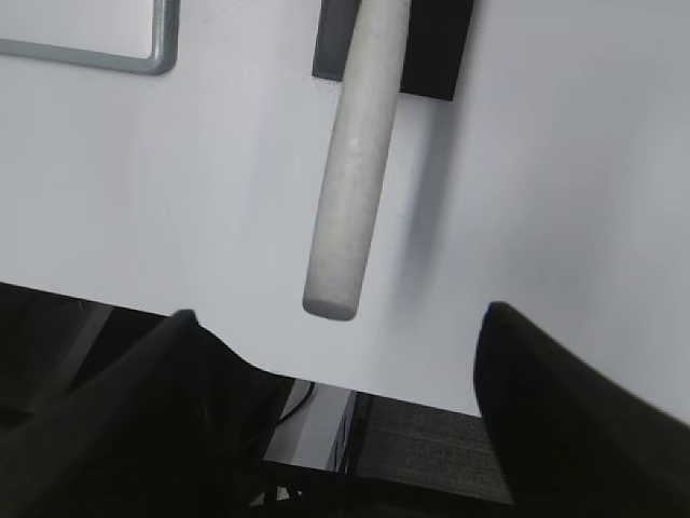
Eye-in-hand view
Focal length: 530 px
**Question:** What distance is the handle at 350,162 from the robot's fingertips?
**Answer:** 62 millimeters

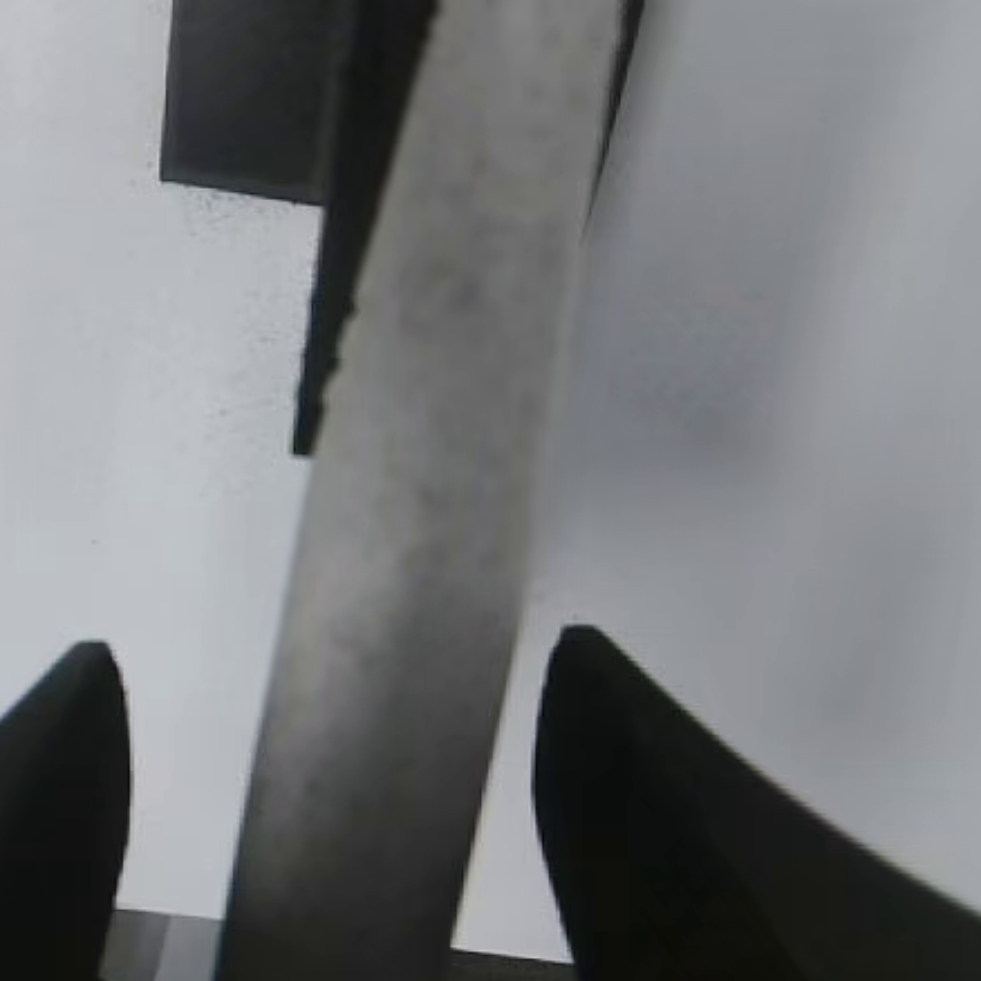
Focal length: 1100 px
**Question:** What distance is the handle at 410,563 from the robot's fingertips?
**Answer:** 52 millimeters

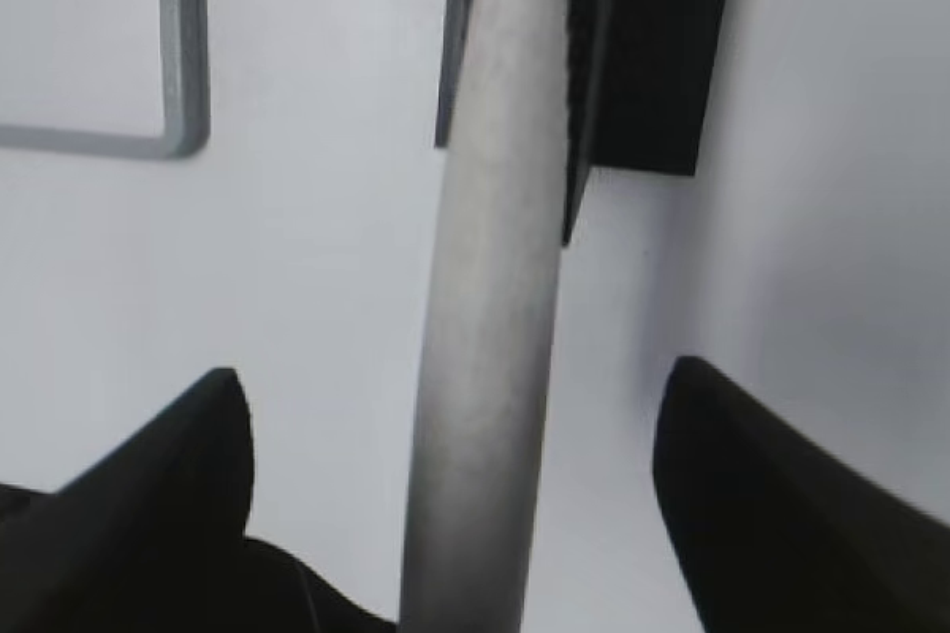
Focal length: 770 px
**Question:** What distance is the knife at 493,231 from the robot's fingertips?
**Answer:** 36 millimeters

